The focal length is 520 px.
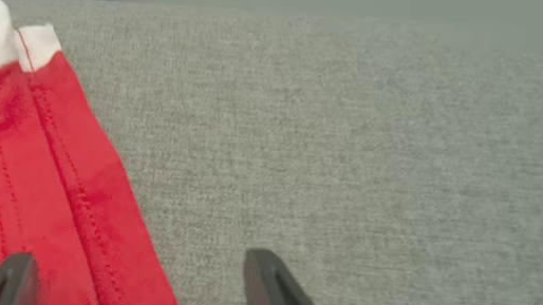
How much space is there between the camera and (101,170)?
150mm

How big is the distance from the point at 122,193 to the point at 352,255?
67mm

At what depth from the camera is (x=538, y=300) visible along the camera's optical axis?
161mm

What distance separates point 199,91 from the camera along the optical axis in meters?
0.186

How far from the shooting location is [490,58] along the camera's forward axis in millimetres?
235

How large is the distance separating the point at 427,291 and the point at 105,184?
9.3 centimetres

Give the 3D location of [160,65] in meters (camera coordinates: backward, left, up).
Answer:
(-0.192, 0.040, 0.032)

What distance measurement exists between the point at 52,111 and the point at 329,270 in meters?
0.099

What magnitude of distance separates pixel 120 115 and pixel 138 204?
0.037 metres

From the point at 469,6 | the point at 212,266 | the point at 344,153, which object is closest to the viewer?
the point at 212,266

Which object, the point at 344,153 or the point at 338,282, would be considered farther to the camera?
the point at 344,153

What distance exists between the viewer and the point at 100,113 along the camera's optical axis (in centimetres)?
16.8

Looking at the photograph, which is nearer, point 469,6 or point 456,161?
point 456,161

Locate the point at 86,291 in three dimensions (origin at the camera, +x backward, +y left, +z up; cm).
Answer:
(-12.1, 4.4, -3.4)

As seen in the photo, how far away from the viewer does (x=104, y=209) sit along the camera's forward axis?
0.465ft

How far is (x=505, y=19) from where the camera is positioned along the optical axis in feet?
1.946

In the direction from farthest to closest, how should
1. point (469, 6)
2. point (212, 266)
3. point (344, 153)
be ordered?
point (469, 6), point (344, 153), point (212, 266)

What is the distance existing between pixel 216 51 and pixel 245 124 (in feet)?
0.130

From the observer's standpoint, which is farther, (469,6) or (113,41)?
(469,6)

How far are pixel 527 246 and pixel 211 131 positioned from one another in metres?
0.097

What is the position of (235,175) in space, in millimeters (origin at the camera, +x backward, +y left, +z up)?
(-163, 11, -7)

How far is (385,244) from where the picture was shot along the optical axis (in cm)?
16.0

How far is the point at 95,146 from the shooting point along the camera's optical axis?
15.5cm
